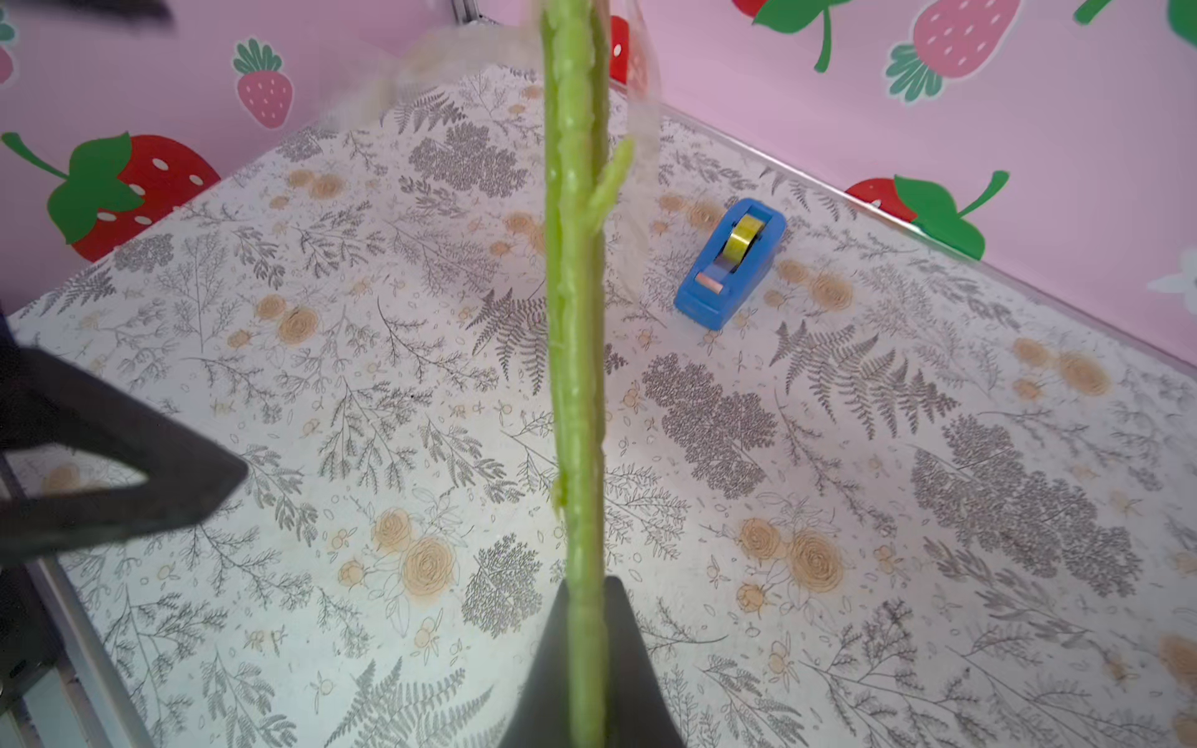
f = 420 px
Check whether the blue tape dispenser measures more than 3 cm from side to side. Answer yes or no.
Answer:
Yes
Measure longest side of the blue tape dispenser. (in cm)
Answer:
It's about 12.5 cm long.
